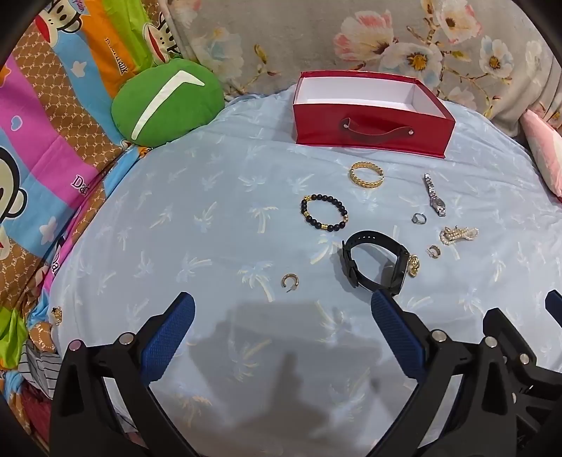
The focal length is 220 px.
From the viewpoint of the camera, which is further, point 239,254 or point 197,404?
point 239,254

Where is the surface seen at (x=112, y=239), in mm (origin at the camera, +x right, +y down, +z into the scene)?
(-314, 21, 312)

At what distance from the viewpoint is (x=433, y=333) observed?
0.06 meters

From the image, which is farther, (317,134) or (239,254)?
(317,134)

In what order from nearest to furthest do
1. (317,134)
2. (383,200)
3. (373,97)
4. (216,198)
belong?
(383,200), (216,198), (317,134), (373,97)

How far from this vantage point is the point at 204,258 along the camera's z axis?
263mm

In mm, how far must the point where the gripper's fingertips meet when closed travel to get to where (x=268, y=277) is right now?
109

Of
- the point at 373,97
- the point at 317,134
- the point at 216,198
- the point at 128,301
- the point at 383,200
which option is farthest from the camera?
the point at 373,97

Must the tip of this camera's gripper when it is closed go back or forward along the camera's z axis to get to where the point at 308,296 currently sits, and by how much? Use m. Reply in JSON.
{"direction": "forward", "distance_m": 0.086}

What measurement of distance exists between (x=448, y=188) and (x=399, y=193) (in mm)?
112

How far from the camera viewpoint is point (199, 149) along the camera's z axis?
0.46 metres

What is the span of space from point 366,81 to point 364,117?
24.4 centimetres

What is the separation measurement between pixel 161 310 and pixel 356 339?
22.3 centimetres

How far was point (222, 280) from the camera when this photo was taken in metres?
0.24

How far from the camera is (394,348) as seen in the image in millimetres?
77

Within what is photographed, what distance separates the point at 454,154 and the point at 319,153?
0.33 m

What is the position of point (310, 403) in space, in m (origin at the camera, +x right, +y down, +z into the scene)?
(0.027, 0.159, 0.147)

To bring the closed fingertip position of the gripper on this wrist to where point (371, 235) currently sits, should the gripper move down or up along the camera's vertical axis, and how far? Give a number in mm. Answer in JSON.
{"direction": "up", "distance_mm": 27}

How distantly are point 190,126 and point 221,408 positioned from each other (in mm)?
661

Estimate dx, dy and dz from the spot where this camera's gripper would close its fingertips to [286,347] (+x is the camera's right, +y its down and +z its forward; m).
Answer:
(0.005, 0.080, 0.055)

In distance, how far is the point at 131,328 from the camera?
0.675ft

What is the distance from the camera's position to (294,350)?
18.3 centimetres

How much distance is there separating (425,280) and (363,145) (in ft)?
0.94

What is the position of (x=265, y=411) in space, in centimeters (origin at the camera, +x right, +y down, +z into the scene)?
(-1.4, 16.8, 14.6)

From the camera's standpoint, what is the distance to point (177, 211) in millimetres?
329

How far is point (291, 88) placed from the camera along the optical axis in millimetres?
565

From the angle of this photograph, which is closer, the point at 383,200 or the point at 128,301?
the point at 128,301
